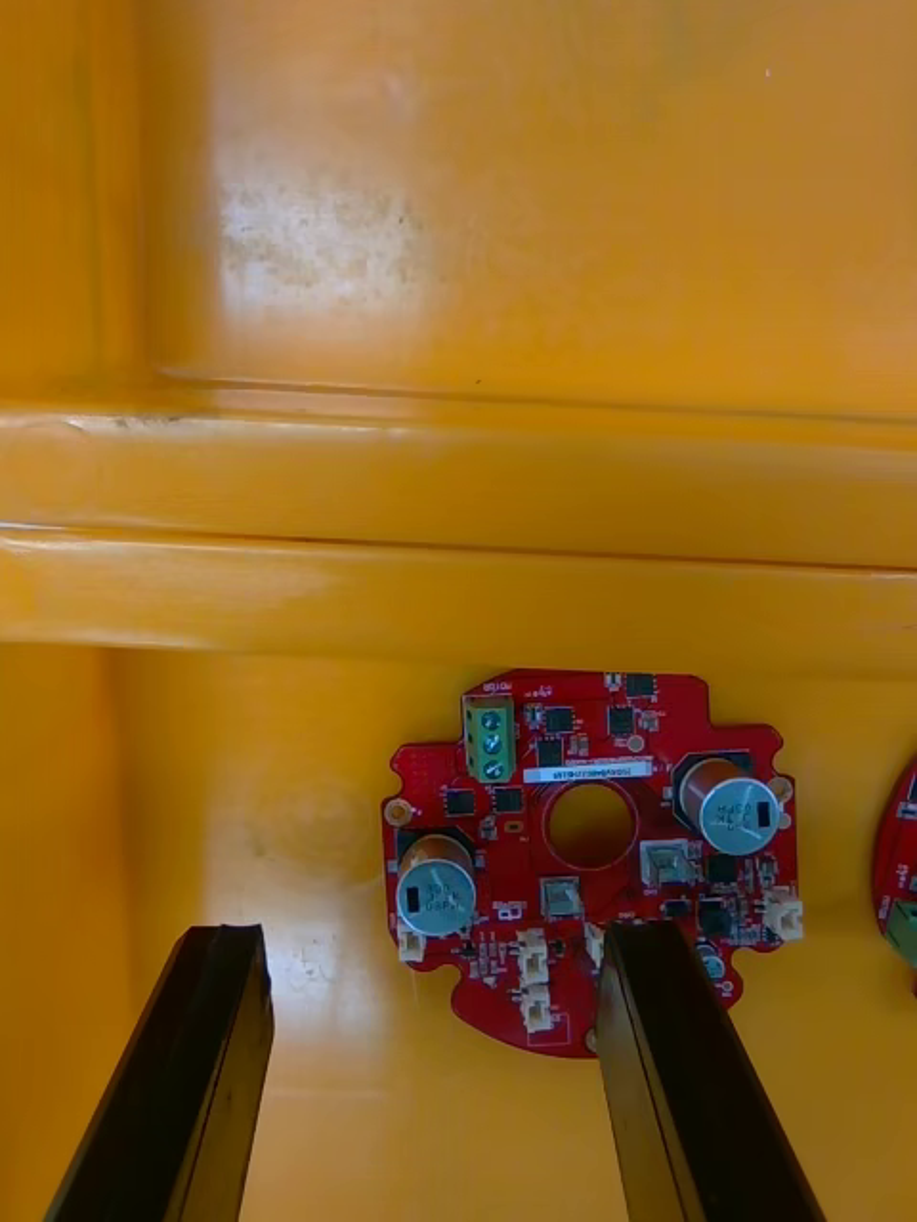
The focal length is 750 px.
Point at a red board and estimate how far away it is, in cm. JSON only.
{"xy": [501, 850], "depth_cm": 16.6}
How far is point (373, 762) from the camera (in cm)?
17.0
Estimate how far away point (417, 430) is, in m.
0.093
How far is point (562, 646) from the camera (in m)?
0.098
